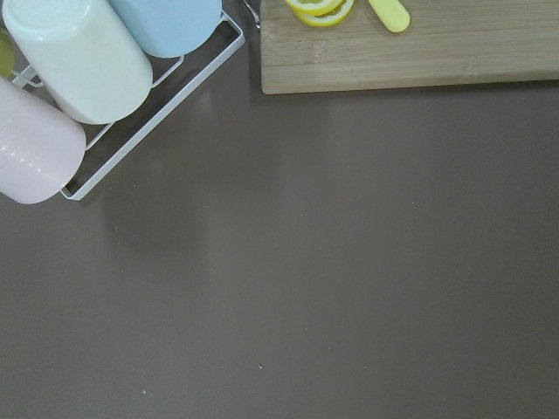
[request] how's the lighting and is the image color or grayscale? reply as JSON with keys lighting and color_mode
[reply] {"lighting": "dim, soft", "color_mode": "color"}
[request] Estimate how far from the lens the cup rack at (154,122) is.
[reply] Estimated at 38.9 centimeters.
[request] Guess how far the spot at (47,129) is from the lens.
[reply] Roughly 28.1 centimeters.
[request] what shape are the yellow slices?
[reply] round
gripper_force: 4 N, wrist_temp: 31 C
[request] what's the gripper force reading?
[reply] 4 N
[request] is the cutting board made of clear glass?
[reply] No, the cutting board looks like light brown wood.
